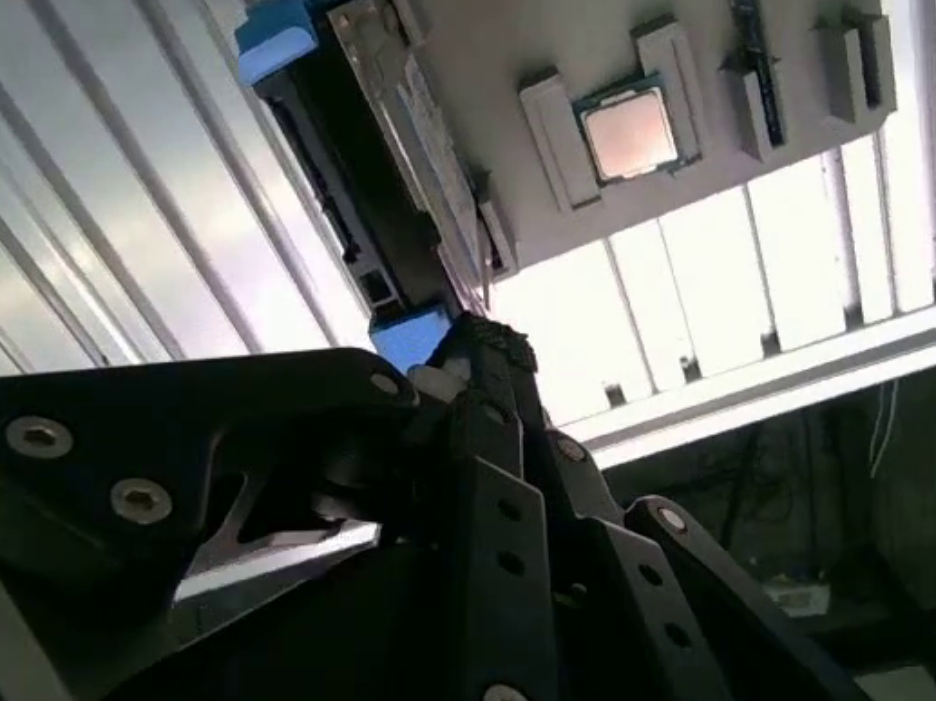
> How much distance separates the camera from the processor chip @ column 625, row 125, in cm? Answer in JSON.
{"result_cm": 28.7}
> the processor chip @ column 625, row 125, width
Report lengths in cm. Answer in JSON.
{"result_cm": 3.1}
